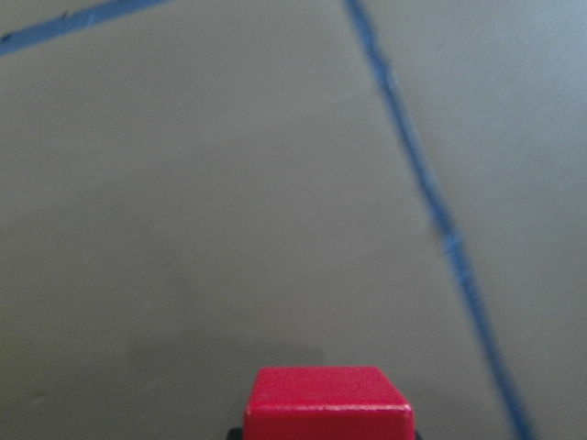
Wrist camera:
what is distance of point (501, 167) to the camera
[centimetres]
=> 21.4 cm
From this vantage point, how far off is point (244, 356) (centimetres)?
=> 19.3 cm
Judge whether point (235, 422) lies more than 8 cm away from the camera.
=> Yes
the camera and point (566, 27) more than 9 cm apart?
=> Yes
